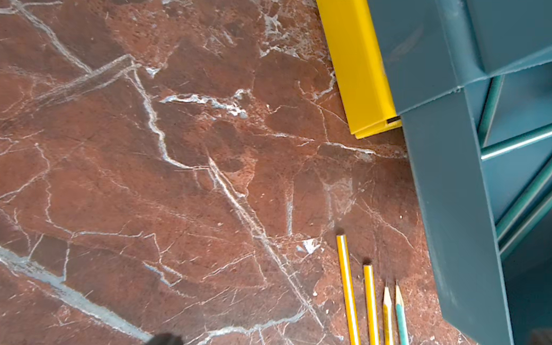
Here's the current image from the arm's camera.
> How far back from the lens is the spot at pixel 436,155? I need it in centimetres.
Its depth is about 17.3 centimetres.
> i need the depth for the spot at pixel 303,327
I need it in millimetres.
It's 266 millimetres away.
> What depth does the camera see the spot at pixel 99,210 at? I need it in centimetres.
Estimated at 25.2 centimetres.
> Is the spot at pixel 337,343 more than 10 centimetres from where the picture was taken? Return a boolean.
True
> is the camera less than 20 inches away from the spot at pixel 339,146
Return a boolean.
True
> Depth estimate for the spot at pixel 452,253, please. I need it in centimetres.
Estimated at 18.5 centimetres.
